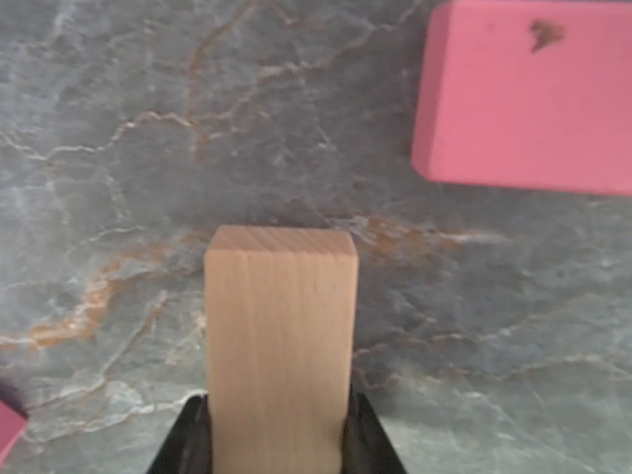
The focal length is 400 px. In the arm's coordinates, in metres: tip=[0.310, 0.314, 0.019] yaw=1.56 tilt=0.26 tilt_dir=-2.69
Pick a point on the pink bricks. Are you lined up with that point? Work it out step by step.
Pink bricks: at (619, 99)
Spot straight below the gripper: (270, 425)
Error right in the image ≈ 0.057 m
Error up in the image ≈ 0.071 m
Image right, in the arm's axes = (cos(yaw), sin(yaw)) = (cos(1.56), sin(1.56)) = (0.011, 1.000)
Image up, in the arm's axes = (-sin(yaw), cos(yaw)) = (-1.000, 0.011)
Move = error right × image right + error up × image up = 0.057 × (0.011, 1.000) + 0.071 × (-1.000, 0.011) = (-0.070, 0.058) m
New position = tip + move = (0.310, 0.314) + (-0.070, 0.058) = (0.240, 0.372) m
Length of the move = √((-0.070)² + 0.058²) = 0.091 m
Lined up (within 0.02 m)? 0.091 ≥ 0.02, so no
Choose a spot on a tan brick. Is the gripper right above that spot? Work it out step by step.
Tan brick: at (280, 332)
Spot straight below the gripper: (270, 425)
Error right in the image ≈ 0.003 m
Error up in the image ≈ 0.029 m
Image right, in the arm's axes = (cos(yaw), sin(yaw)) = (cos(1.56), sin(1.56)) = (0.011, 1.000)
Image up, in the arm's axes = (-sin(yaw), cos(yaw)) = (-1.000, 0.011)
Move = error right × image right + error up × image up = 0.003 × (0.011, 1.000) + 0.029 × (-1.000, 0.011) = (-0.029, 0.003) m
New position = tip + move = (0.310, 0.314) + (-0.029, 0.003) = (0.281, 0.317) m
Length of the move = √((-0.029)² + 0.003²) = 0.029 m
Lined up (within 0.02 m)? 0.029 ≥ 0.02, so no
